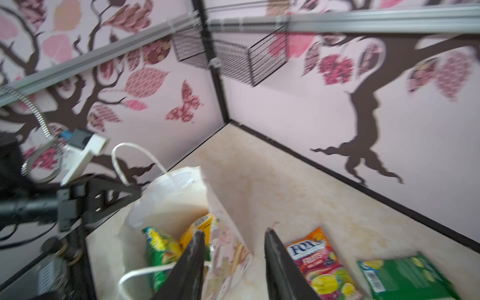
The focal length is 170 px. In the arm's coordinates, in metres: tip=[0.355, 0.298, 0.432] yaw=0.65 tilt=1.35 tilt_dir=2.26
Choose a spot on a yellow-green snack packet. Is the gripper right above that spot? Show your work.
Yellow-green snack packet: at (164, 250)
Going straight down, the gripper lands: below the image
Offset right in the image ~ -0.152 m
Offset up in the image ~ 0.071 m
Image right, in the arm's axes = (cos(yaw), sin(yaw)) = (cos(0.65), sin(0.65)) = (0.796, 0.605)
Image up, in the arm's axes = (-sin(yaw), cos(yaw)) = (-0.605, 0.796)
Move = offset right * image right + offset up * image up = -0.152 * (0.796, 0.605) + 0.071 * (-0.605, 0.796) = (-0.164, -0.035) m
New position = tip + move = (0.355, 0.298) + (-0.164, -0.035) = (0.191, 0.263) m
Distance to move = sqrt((-0.164)**2 + (-0.035)**2) = 0.168 m
Lined up (within 0.02 m)? 0.168 >= 0.02, so no
